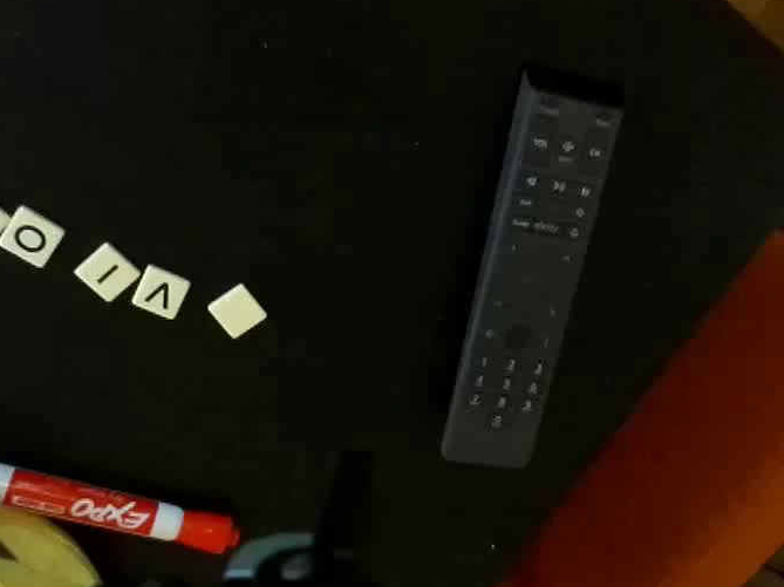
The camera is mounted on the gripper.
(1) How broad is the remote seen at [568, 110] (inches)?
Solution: Measured across, the remote seen at [568, 110] comes to 1.8 inches.
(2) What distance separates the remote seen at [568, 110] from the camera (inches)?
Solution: The remote seen at [568, 110] has a depth from the camera of 14.1 inches.
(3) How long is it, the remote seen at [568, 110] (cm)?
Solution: Based on the photo, the length of the remote seen at [568, 110] is estimated at 17.6 centimetres.
